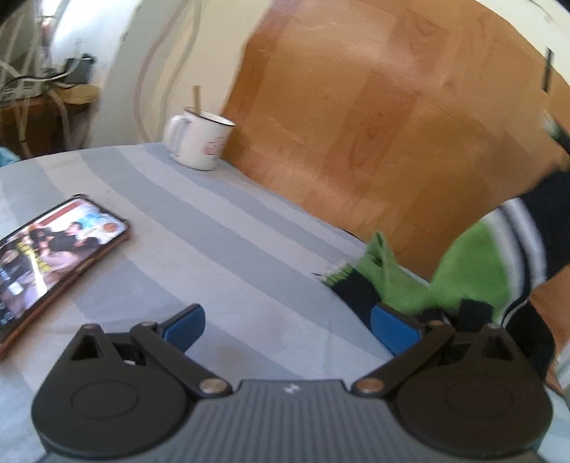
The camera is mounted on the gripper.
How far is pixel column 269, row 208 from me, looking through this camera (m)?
0.404 m

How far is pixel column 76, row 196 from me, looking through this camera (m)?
0.198 m

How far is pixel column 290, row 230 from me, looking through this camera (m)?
0.376 m

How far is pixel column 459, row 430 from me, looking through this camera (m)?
0.037 m

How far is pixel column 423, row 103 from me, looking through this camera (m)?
0.358 m

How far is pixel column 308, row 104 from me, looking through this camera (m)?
0.422 m

